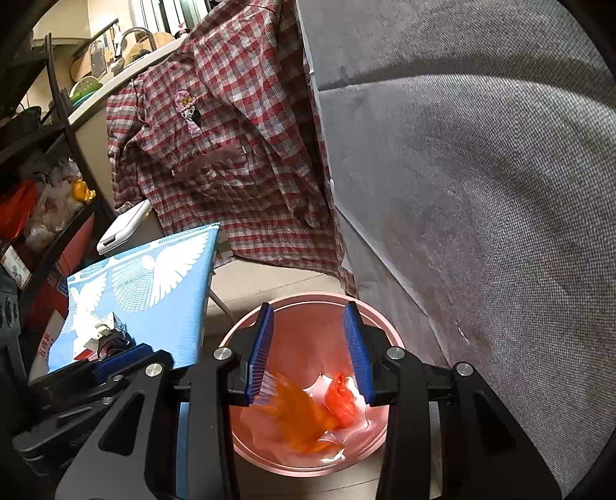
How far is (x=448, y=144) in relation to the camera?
0.307ft

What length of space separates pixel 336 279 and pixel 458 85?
66.3cm

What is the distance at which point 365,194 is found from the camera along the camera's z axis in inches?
9.98

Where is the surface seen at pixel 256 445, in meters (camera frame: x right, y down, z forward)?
(-0.065, 0.243, 0.219)

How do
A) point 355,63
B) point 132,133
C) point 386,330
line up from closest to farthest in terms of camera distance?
point 355,63 < point 386,330 < point 132,133

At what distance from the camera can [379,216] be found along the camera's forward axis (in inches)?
9.25

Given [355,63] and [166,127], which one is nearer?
[355,63]

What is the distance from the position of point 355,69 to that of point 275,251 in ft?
2.103

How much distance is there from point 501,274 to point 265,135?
401 millimetres

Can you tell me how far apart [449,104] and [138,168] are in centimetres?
87.9

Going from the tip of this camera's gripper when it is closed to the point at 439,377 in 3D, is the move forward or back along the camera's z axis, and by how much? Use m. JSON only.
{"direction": "back", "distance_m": 0.064}

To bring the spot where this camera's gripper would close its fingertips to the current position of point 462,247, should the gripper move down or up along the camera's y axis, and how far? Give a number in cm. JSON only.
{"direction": "up", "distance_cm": 3.9}

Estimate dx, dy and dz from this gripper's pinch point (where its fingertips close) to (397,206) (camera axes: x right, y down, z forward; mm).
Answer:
(73, -75, 56)

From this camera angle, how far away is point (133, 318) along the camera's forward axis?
31.7 centimetres

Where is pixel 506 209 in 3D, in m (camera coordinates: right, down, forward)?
(0.080, -0.017, 0.069)

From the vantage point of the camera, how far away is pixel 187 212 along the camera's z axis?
0.779 meters

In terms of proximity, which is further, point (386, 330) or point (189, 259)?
point (189, 259)

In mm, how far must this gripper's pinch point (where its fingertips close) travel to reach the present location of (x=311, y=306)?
219

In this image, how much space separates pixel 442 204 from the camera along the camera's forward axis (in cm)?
11.9

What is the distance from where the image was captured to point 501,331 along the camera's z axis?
84 millimetres

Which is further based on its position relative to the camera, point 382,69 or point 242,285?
point 242,285

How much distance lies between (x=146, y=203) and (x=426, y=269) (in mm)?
859

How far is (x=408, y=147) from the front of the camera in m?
0.134

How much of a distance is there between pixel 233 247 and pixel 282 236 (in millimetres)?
224

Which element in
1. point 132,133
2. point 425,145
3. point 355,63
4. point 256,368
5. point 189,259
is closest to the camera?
point 256,368

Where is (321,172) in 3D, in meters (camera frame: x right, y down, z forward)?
(0.026, -0.155, 0.437)

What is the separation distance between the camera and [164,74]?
430 mm
